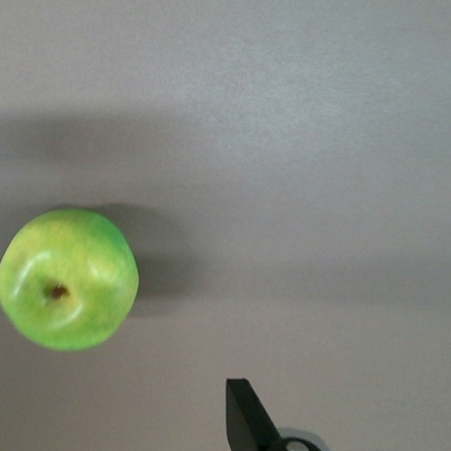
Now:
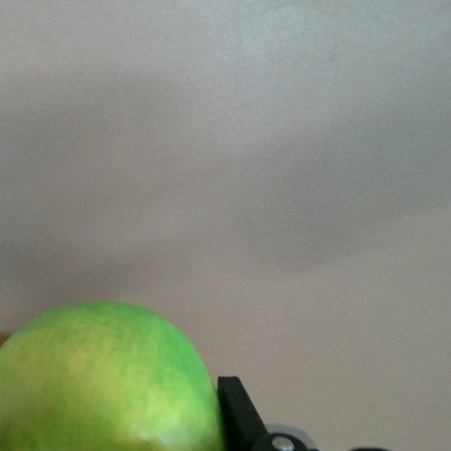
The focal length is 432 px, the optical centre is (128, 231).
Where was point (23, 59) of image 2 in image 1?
out of view
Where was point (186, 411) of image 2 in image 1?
moved
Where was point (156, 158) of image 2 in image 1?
out of view
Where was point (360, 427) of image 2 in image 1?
out of view
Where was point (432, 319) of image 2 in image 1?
[118, 449]
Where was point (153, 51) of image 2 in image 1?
out of view
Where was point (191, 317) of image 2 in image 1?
out of view
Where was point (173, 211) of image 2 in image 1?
out of view
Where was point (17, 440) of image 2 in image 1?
moved
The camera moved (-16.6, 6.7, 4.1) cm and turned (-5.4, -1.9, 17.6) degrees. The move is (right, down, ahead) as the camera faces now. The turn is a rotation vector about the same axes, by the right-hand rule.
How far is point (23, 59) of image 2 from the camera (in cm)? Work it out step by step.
Match in image 1: out of view, so can't triangulate
Estimated depth: about 24.8 cm
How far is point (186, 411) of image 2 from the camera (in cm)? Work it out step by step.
Match in image 1: it moved, so can't triangulate
Estimated depth: about 11.4 cm
